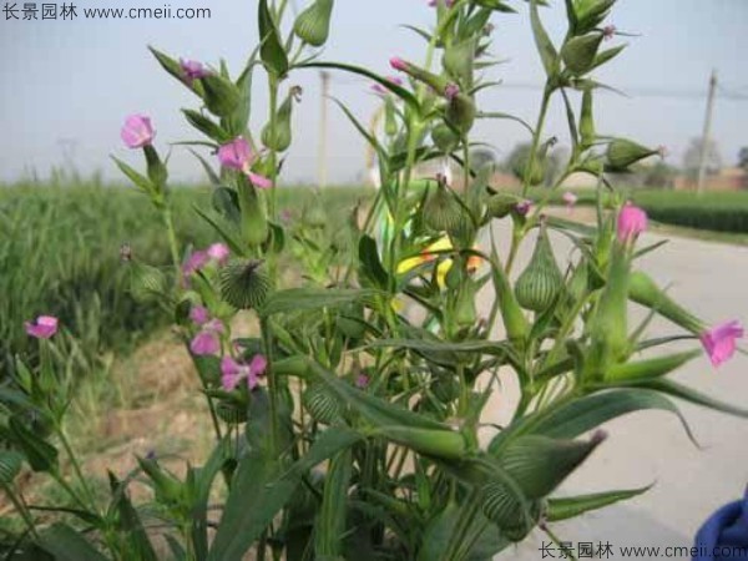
<question>camera to the pink flower at (242, 161) distance pls
1) 36 cm
2) 22 cm
3) 58 cm</question>
<answer>1</answer>
<question>camera to the spot at pixel (527, 476) distance pls
1) 20 cm
2) 14 cm
3) 30 cm</question>
<answer>3</answer>
<question>camera to the green leaf at (370, 76) distance pls
1) 39 cm
2) 62 cm
3) 24 cm</question>
<answer>1</answer>
<question>camera to the green stem at (536, 137) distance pls
1) 76 cm
2) 20 cm
3) 39 cm
4) 10 cm</question>
<answer>3</answer>
<question>camera to the spot at pixel (246, 291) distance pls
1) 35 cm
2) 169 cm
3) 77 cm</question>
<answer>1</answer>
<question>camera to the ribbed seed pod at (540, 277) distance pls
1) 35 cm
2) 18 cm</question>
<answer>1</answer>
<question>Looking at this photo, what's the depth of the spot at pixel (230, 95)?
1) 36 cm
2) 58 cm</question>
<answer>1</answer>
<question>In this picture, how far from the camera is the spot at pixel (259, 282)?
1) 24 cm
2) 53 cm
3) 16 cm
4) 35 cm</question>
<answer>4</answer>
